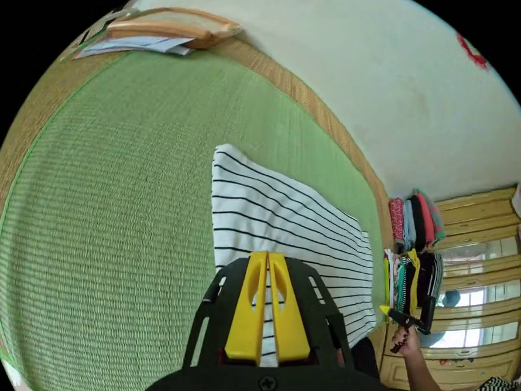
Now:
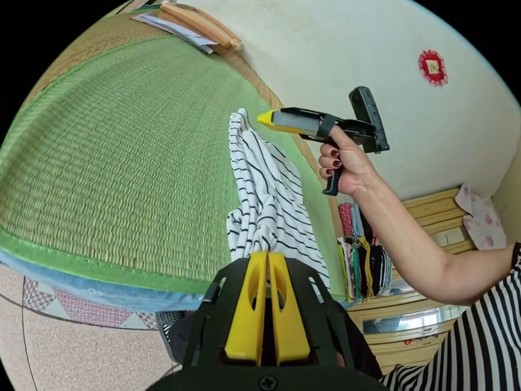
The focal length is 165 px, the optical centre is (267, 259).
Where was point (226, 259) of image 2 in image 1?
hidden
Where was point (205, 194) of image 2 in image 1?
[173, 330]
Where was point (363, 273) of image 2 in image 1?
[408, 295]
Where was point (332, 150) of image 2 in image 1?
moved
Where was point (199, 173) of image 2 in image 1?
[161, 305]
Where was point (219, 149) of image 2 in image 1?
[189, 238]
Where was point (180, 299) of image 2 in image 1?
out of view
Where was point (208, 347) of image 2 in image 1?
on the gripper
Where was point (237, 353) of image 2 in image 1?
on the gripper
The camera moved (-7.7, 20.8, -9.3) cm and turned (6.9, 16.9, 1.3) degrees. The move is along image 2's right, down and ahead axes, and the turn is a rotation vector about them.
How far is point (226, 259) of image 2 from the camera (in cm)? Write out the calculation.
Match in image 1: hidden, so can't triangulate
Depth by eye ≈ 22.8 cm
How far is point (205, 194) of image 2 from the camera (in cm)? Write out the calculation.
Match in image 1: (173, 330)
Lens distortion: too large to triangulate
Depth by eye ≈ 21.9 cm
